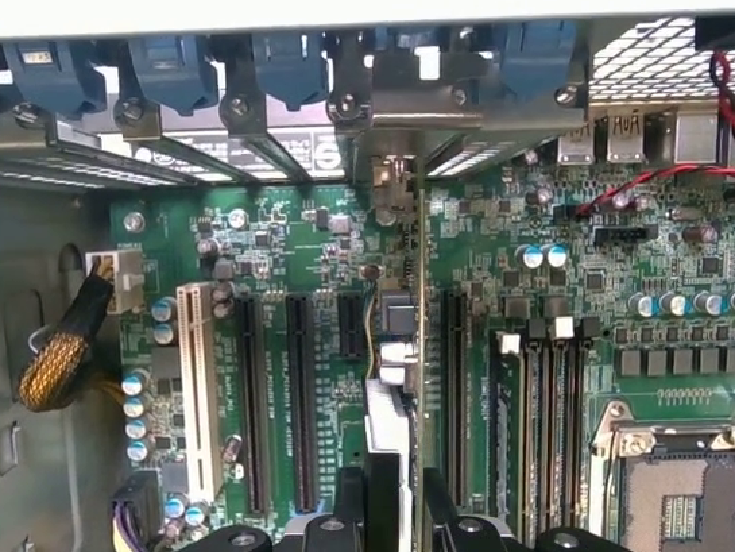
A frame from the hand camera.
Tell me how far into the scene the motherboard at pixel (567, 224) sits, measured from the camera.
212 mm
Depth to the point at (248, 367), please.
212 mm
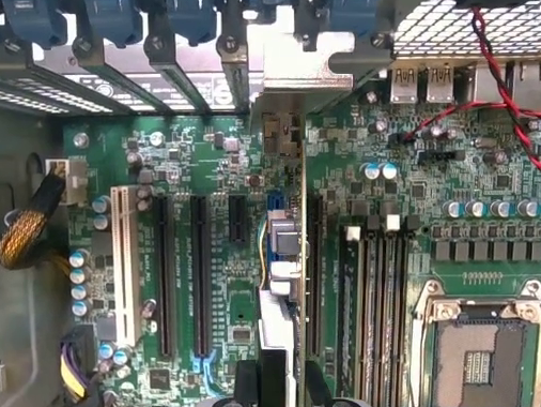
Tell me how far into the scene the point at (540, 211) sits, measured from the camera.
230 mm
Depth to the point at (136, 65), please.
130 mm
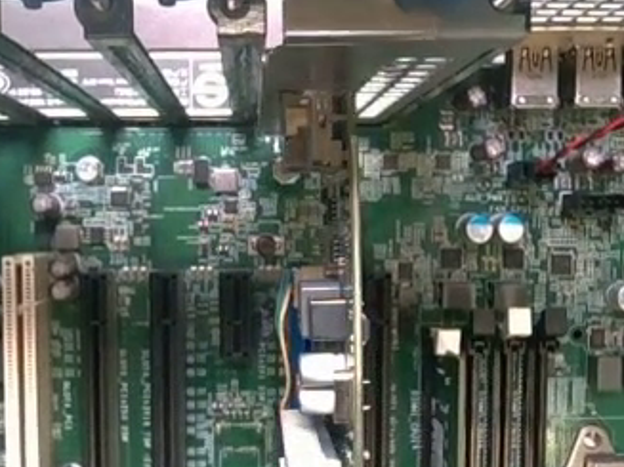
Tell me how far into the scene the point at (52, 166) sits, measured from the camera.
218 mm
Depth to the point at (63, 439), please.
220 mm
